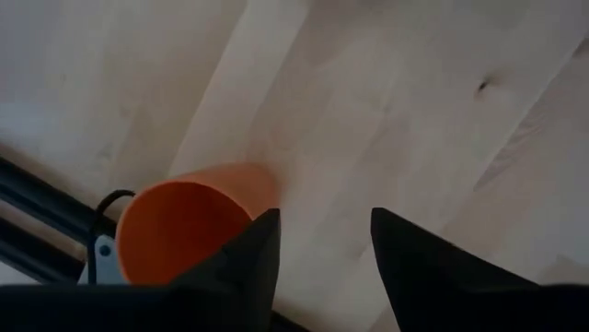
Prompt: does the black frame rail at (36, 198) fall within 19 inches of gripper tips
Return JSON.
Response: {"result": true}

